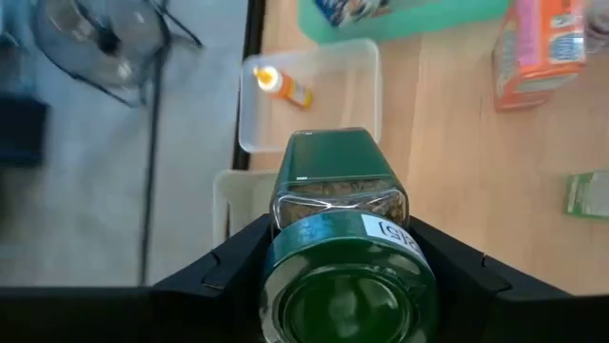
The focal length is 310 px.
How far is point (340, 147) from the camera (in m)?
0.125
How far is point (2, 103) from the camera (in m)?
2.036
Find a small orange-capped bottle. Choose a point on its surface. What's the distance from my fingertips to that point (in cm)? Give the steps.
Where the fingertips would meet: at (335, 228), depth ≈ 11.0 cm
Small orange-capped bottle: at (276, 82), depth ≈ 36.3 cm
Forward = object depth - fingertip depth = 36.3 - 11.0 = 25.3 cm
Right of the fingertips ≈ -4.7 cm
Down from the fingertips ≈ -12.8 cm
Straight-line distance = √(forward² + right² + down²) = √(25.3² + (-4.7)² + (-12.8)²) = 28.7 cm
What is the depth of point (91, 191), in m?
2.015
